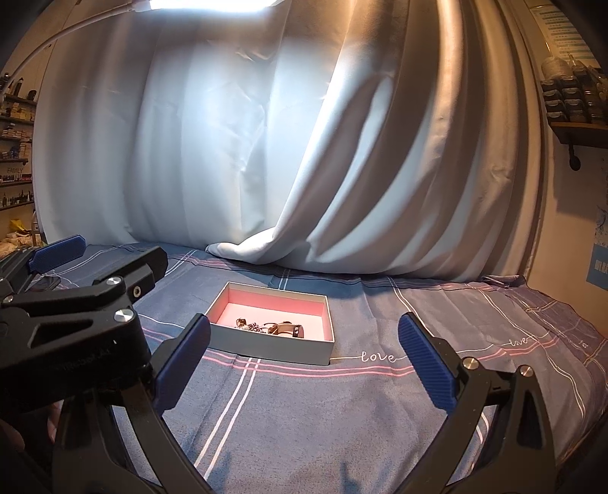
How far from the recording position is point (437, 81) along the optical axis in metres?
0.411

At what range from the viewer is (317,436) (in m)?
0.188

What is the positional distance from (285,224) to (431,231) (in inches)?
15.57

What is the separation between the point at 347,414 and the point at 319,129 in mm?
459

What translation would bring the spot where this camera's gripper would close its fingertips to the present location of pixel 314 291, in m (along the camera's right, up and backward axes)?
(0.024, -0.071, -0.421)

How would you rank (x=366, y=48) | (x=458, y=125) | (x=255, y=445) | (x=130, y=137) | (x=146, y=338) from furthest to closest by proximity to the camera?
(x=130, y=137), (x=458, y=125), (x=366, y=48), (x=146, y=338), (x=255, y=445)

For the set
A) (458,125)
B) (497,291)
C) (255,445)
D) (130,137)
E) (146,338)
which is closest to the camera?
(255,445)

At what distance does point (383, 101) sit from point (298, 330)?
45.4 centimetres

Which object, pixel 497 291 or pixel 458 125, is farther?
pixel 497 291

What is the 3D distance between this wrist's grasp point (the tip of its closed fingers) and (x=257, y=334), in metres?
0.207

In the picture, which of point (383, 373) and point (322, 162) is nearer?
point (383, 373)

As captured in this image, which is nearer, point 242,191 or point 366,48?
point 366,48

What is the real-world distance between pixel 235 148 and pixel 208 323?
55.7 cm

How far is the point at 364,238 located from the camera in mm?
551

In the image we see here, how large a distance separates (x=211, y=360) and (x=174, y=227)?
50.9 centimetres

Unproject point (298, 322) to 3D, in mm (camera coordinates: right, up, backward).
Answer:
(-9, -146, -430)

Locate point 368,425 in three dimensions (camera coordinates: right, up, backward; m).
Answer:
(0.074, -0.205, -0.202)

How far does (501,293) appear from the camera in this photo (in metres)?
0.555

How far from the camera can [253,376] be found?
279 mm

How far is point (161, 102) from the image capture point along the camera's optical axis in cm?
43.2

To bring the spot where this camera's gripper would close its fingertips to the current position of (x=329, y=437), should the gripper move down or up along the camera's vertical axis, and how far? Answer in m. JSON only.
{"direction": "down", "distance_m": 0.168}

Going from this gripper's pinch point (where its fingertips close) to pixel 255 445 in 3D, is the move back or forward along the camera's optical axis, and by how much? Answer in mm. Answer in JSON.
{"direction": "forward", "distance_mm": 38}

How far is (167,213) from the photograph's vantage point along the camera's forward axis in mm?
623

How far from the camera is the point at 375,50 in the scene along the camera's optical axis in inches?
12.93

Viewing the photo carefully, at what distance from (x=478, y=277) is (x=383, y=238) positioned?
48.8 cm

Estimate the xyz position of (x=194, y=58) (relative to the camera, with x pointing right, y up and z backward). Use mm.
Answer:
(-267, 458, -389)

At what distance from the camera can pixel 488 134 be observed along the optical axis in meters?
0.484
